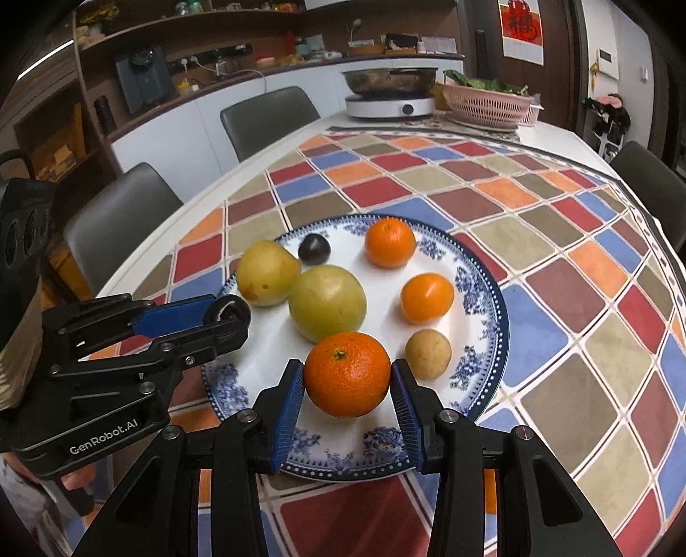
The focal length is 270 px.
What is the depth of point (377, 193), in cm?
29.6
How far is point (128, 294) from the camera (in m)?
0.14
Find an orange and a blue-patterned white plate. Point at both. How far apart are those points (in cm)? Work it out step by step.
Orange: at (348, 366), depth ≈ 10.5 cm
Blue-patterned white plate: at (332, 449), depth ≈ 11.9 cm
Difference across the image ≈ 5.1 cm
Depth difference = 11.9 - 10.5 = 1.4 cm
Distance = sqrt(difference across the image^2 + depth difference^2) = sqrt(5.1^2 + 1.4^2) = 5.3 cm
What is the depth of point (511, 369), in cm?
13.9
